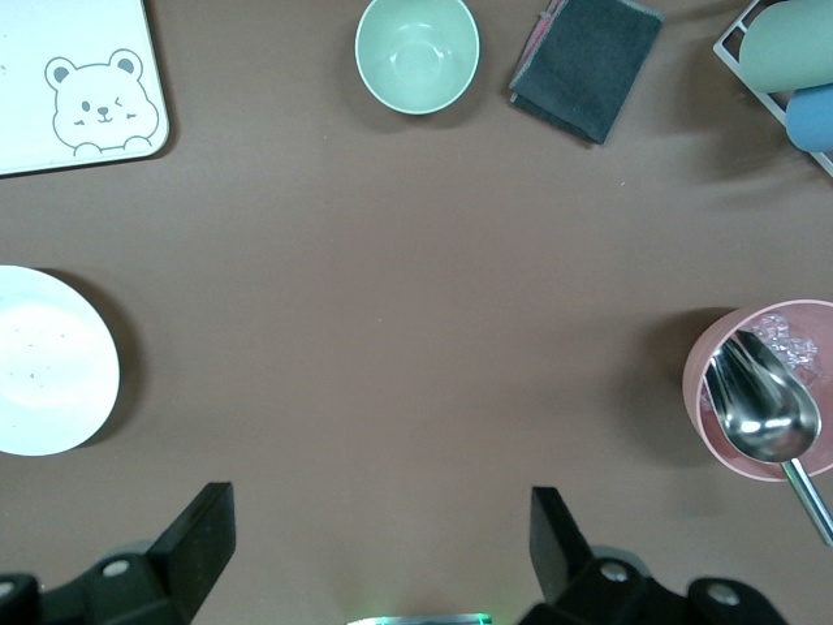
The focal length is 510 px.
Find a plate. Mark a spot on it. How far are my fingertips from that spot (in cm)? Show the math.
Where the fingertips would meet: pixel (386, 498), depth: about 16.4 cm
Plate: pixel (59, 358), depth: about 59.8 cm
Ahead = object depth - fingertip depth = 59.8 - 16.4 = 43.4 cm
Right of the fingertips: about -42.2 cm
Down from the fingertips: about -0.7 cm
Total distance = sqrt(ahead^2 + right^2 + down^2) = sqrt(43.4^2 + (-42.2)^2 + (-0.7)^2) = 60.5 cm
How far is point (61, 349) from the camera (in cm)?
59.6
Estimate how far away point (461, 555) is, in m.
0.656
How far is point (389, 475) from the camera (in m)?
0.633
